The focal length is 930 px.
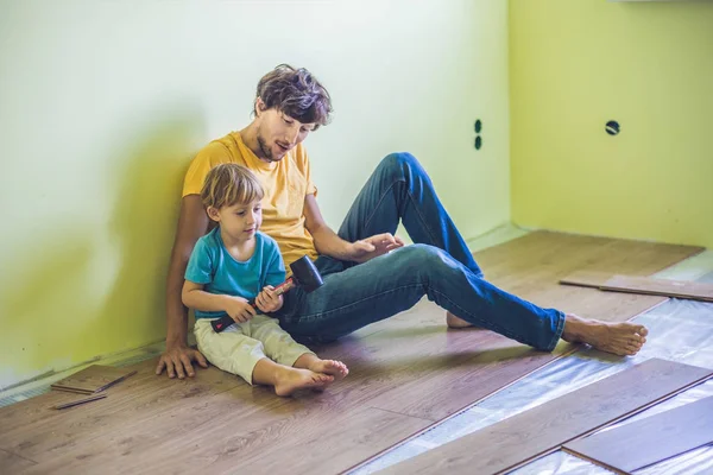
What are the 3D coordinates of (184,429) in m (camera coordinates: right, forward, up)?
(-0.46, 2.52, -0.52)

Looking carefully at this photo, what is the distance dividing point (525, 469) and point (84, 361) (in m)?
1.51

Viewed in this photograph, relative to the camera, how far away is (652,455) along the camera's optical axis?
7.22 feet

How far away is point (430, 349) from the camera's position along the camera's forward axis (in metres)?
3.04

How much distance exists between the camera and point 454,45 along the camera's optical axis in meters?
4.23

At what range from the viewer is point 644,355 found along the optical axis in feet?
9.41

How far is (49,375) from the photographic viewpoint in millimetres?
2908

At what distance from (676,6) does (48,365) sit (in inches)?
115

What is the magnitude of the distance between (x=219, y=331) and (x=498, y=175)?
2.15 meters

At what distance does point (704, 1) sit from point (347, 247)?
1.95 meters

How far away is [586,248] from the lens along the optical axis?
13.8 feet

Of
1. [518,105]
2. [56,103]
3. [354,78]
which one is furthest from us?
[518,105]

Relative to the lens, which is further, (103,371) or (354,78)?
(354,78)

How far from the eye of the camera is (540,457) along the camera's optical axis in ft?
7.35

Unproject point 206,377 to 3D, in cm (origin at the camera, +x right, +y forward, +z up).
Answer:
(-46, 288, -43)

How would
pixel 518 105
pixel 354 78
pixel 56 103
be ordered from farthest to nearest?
pixel 518 105 > pixel 354 78 > pixel 56 103

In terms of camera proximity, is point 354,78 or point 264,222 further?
point 354,78

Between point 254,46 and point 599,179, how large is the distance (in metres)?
1.87

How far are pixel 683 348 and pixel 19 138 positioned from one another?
211cm

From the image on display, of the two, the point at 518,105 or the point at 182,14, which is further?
the point at 518,105

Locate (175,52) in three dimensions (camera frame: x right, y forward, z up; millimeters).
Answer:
(-601, 3096, 613)

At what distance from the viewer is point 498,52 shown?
450 cm

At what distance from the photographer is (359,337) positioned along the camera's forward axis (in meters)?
3.20
